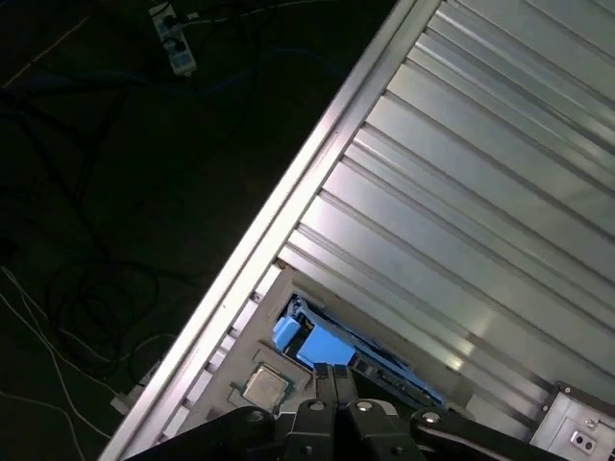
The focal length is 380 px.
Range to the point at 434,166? approx. 37.6 cm
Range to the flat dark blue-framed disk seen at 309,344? approx. 20.7 cm
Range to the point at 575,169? approx. 38.0 cm
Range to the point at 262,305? approx. 35.8 cm
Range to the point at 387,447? approx. 8.9 cm
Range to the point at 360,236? approx. 37.0 cm
